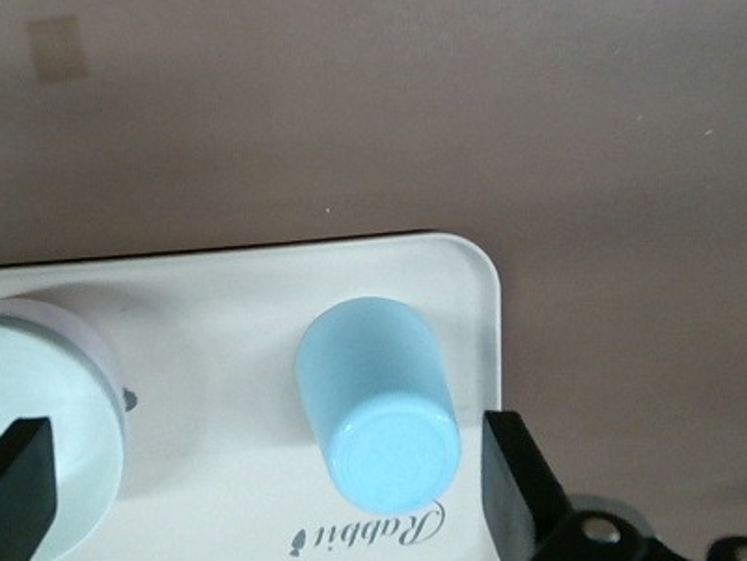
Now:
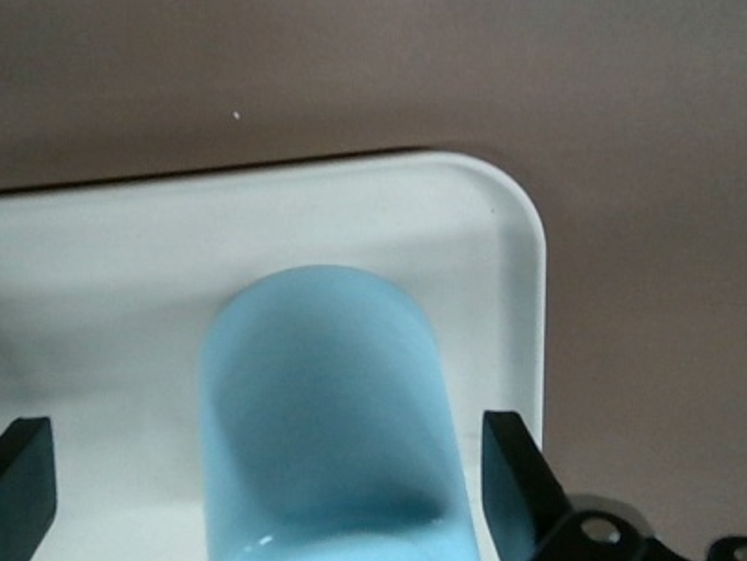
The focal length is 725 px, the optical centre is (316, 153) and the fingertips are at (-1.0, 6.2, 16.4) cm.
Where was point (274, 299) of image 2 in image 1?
[345, 314]
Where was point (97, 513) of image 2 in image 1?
[233, 451]
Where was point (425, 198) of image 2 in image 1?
[430, 259]
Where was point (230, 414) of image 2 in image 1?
[328, 370]
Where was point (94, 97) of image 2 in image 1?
[250, 200]
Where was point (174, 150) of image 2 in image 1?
[292, 229]
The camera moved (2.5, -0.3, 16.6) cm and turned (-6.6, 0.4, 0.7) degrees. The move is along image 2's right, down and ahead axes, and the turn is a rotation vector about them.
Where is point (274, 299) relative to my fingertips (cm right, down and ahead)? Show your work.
Same point in image 1: (345, 314)
Lens distortion: small
Without the rotation = (345, 314) rotated by (6.6, -0.4, -0.7) degrees = (341, 228)
Disparity in y = 228 − 299 = -71 px
Pixels from centre = 228 − 153 = 75 px
Depth = (focal length × move down − pixels from centre × move ahead) ÷ disparity = (725 × (-0.3) − 75 × 16.6) ÷ (-71) = (-217.5 − 1245) ÷ (-71) = -1462.5 ÷ (-71) = 20.6 cm
Right of the camera = (x − centre x) × depth ÷ focal length = (274 − 316) × 20.6 ÷ 725 = -1.2 cm
Down from the camera = (y − centre y) × depth ÷ focal length = (299 − 153) × 20.6 ÷ 725 = 4.1 cm
Offset = (right, down, depth) − fingertips = (-1.2, 4.1, 20.6) − (-1.0, 6.2, 16.4) = (-0.2, -2.1, 4.2) cm
Is that point where the fingertips would close? no
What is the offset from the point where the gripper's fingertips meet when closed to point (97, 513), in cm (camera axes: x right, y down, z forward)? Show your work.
Same point in image 1: (233, 451)
Lens distortion: small
Without the rotation = (233, 451) rotated by (6.6, -0.4, -0.7) degrees = (234, 359)
Disparity in y = 359 − 513 = -154 px
Pixels from centre = 359 − 153 = 206 px
Depth = (focal length × move down − pixels from centre × move ahead) ÷ disparity = (725 × (-0.3) − 206 × 16.6) ÷ (-154) = (-217.5 − 3419.6) ÷ (-154) = -3637.1 ÷ (-154) = 23.6 cm
Right of the camera = (x − centre x) × depth ÷ focal length = (97 − 316) × 23.6 ÷ 725 = -7.1 cm
Down from the camera = (y − centre y) × depth ÷ focal length = (513 − 153) × 23.6 ÷ 725 = 11.7 cm
Offset = (right, down, depth) − fingertips = (-7.1, 11.7, 23.6) − (-1.0, 6.2, 16.4) = (-6.1, 5.5, 7.2) cm
Is that point where the fingertips would close? no
